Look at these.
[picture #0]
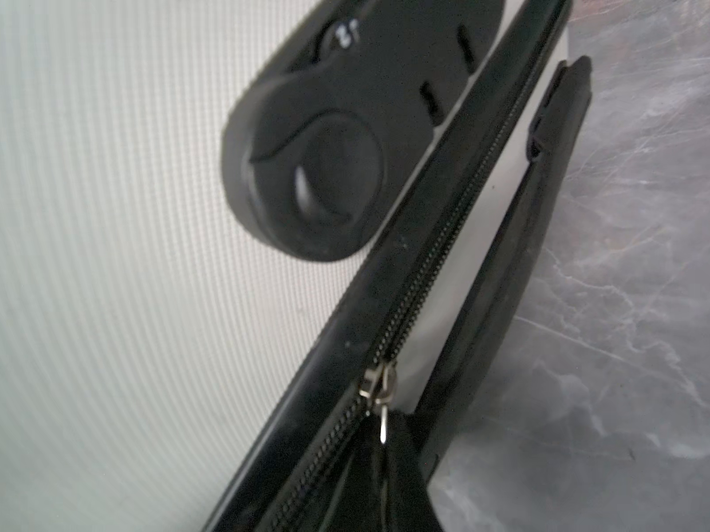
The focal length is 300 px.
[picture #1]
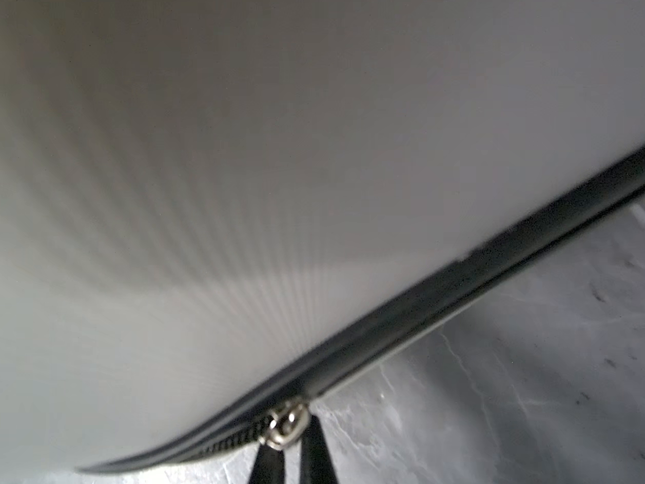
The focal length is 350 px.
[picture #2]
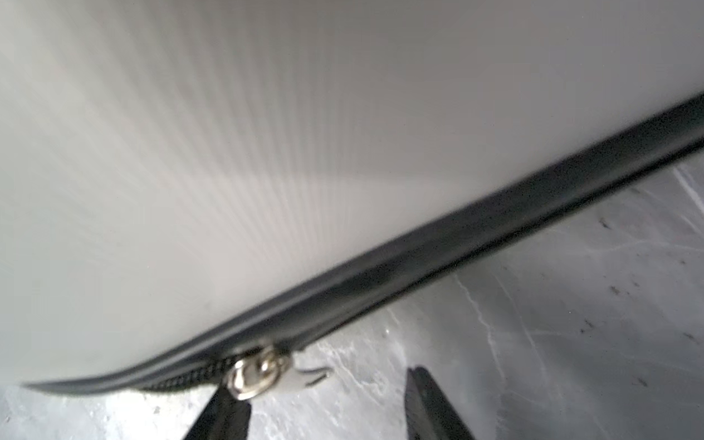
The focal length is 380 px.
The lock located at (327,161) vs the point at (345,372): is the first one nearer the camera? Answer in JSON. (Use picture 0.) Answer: {"estimate": true}
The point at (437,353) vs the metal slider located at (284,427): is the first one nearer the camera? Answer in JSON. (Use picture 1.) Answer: {"estimate": false}
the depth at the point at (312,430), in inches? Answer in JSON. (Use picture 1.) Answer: {"estimate_in": 4}
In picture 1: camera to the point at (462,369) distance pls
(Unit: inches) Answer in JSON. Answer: {"estimate_in": 7}
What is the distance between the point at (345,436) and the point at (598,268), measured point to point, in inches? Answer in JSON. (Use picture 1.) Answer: {"estimate_in": 6}
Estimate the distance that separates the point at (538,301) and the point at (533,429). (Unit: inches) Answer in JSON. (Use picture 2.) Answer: {"estimate_in": 2}
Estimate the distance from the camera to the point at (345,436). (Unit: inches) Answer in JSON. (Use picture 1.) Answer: {"estimate_in": 7}
